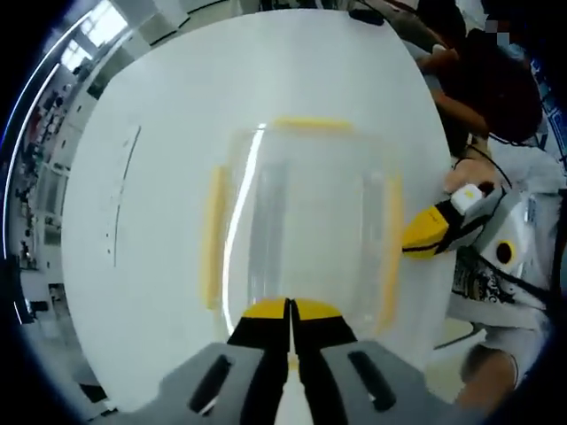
Estimate the distance that separates pixel (206,261) and pixel (276,79). Measure in meters. Roughly is fine. Leave out the unit.

0.29

Estimate the distance that separates pixel (256,266) and pixel (180,136). Measure in meters. Roughly is fine. Leave out the unit.

0.24

Estimate the distance that separates pixel (271,193) and pixel (150,250). Measure in meters. Roughly is fine. Leave out the unit.

0.21

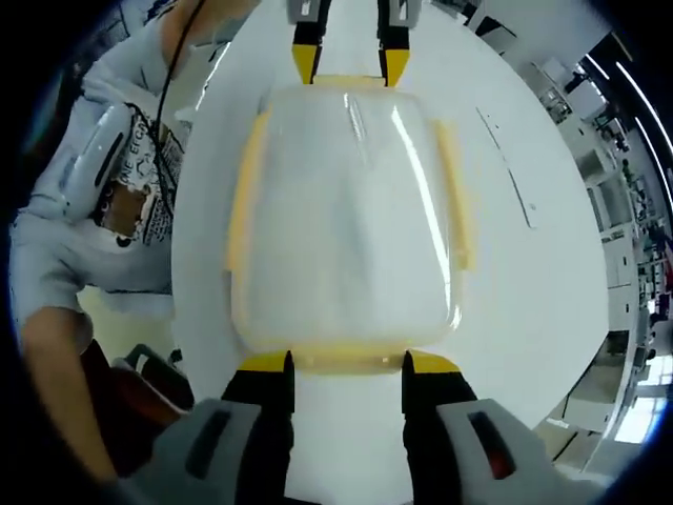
Estimate the distance that separates pixel (501,168) and pixel (511,297). Measure in meters. Roughly is fine. Leave out the unit.

0.24

Estimate the distance that separates pixel (196,317) and pixel (476,113). Measure in meters. Roughly is fine. Leave out the unit.

0.62

Estimate the distance that separates pixel (392,421) and pixel (186,337). Measure in meters. Roughly is fine. Leave out the unit.

0.27

